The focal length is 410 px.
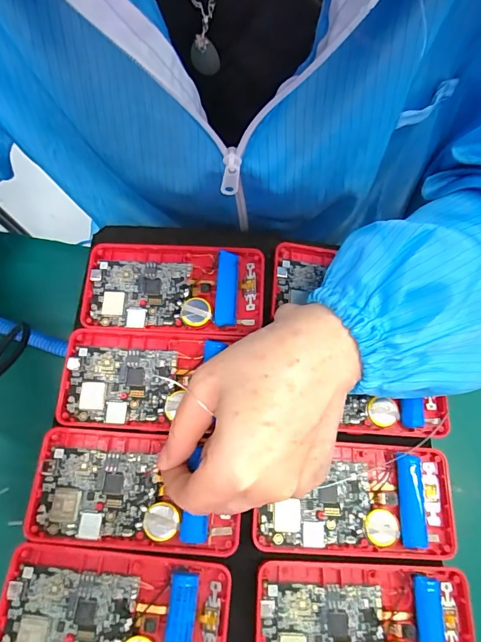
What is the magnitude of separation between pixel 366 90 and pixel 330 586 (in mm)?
263

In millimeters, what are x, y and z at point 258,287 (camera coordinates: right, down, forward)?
(12, -23, 279)

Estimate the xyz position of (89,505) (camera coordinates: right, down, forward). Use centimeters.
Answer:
(-8.7, 10.6, 23.8)

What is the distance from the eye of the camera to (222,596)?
0.221 m

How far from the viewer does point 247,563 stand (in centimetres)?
24.0

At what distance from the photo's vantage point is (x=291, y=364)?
0.196 metres

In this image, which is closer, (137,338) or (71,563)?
(71,563)

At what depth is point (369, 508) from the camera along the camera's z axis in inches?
9.72

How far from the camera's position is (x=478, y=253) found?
193 mm

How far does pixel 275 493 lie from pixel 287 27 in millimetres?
218

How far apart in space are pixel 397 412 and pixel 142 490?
166 millimetres

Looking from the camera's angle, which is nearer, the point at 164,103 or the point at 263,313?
the point at 164,103

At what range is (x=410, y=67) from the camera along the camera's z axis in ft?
0.636

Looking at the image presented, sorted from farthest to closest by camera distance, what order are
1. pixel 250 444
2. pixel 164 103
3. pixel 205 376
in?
pixel 164 103 → pixel 205 376 → pixel 250 444

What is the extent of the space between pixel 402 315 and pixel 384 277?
2.1cm

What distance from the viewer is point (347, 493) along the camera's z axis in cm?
24.8

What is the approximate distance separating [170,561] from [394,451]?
14.9 cm

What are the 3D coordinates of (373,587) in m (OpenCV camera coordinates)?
(0.075, 0.150, 0.232)

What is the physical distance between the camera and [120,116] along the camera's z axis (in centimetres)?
25.3

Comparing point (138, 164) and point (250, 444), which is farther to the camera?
point (138, 164)

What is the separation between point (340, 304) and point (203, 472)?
0.104 metres

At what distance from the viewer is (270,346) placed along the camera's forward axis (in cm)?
20.2

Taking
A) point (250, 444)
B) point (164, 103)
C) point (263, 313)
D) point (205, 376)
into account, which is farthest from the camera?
point (263, 313)
